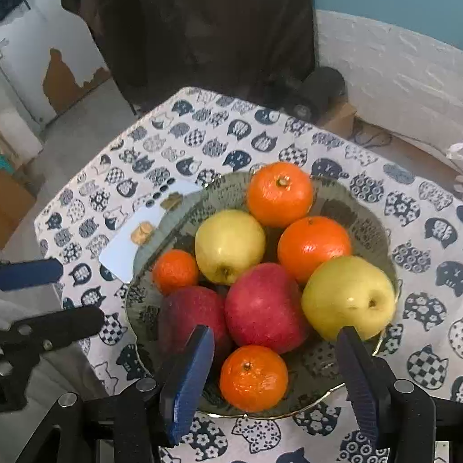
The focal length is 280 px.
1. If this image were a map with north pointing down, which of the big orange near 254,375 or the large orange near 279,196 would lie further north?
The big orange.
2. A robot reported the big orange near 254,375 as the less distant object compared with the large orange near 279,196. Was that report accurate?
Yes.
